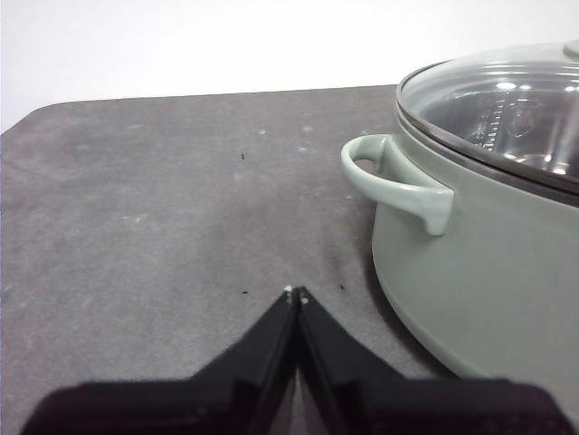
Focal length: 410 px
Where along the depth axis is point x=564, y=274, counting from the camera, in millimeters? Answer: 158 mm
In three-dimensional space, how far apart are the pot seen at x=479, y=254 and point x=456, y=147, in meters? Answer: 0.048 m
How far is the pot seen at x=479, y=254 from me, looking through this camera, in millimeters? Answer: 182 mm
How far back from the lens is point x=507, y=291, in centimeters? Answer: 17.7 cm
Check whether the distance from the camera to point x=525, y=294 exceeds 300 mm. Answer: No
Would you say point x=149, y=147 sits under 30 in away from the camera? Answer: Yes
